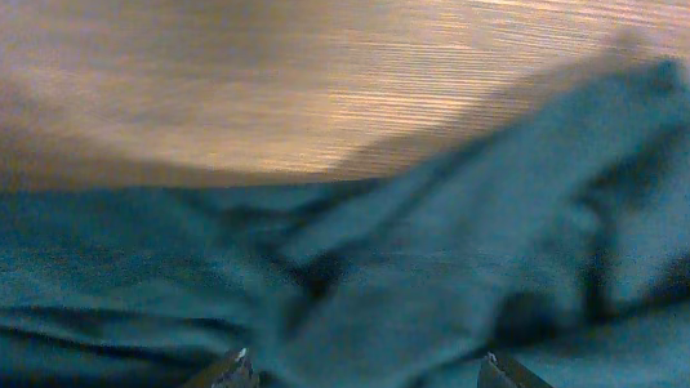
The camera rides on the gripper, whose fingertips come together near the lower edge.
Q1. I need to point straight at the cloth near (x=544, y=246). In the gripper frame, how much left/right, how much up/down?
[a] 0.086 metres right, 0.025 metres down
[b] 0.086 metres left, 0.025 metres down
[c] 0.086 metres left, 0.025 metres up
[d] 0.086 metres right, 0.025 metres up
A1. a

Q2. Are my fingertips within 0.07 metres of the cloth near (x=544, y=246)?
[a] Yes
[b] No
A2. b

